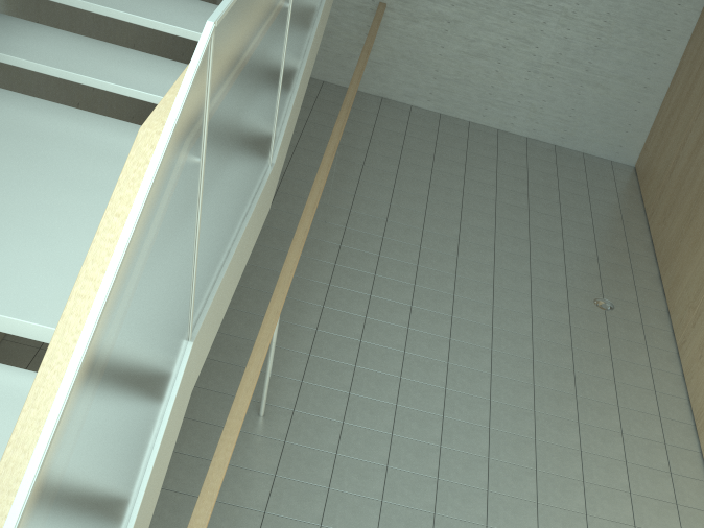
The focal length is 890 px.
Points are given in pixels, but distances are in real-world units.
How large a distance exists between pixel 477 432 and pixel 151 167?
3.97 meters

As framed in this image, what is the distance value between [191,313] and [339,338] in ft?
11.1

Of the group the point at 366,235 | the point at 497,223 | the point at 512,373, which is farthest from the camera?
the point at 497,223

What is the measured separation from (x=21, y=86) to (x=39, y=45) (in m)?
0.71

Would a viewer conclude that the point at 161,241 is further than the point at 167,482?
No

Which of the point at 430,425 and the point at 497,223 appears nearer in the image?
the point at 430,425

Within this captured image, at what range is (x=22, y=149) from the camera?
14.2 feet

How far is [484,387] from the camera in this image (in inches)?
250

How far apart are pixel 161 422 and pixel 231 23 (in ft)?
3.96

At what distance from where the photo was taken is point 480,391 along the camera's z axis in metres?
6.30

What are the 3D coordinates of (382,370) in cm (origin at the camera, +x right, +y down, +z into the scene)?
(21, 70, 627)

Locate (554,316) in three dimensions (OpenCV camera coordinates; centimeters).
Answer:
(163, 40, 743)

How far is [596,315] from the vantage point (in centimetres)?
760

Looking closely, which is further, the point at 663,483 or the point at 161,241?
the point at 663,483

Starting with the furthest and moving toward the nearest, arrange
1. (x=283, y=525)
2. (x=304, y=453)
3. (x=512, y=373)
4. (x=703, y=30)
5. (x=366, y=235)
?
(x=703, y=30) → (x=366, y=235) → (x=512, y=373) → (x=304, y=453) → (x=283, y=525)

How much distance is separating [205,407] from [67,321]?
10.8ft

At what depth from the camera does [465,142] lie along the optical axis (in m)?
10.2

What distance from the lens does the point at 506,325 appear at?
7.16m

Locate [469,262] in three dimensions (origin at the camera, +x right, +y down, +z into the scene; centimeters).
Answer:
(99, -1, 792)

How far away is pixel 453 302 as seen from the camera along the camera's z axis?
287 inches

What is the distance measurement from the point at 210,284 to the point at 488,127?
24.9ft

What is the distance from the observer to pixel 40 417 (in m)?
2.12

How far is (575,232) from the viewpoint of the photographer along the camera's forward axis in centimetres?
889
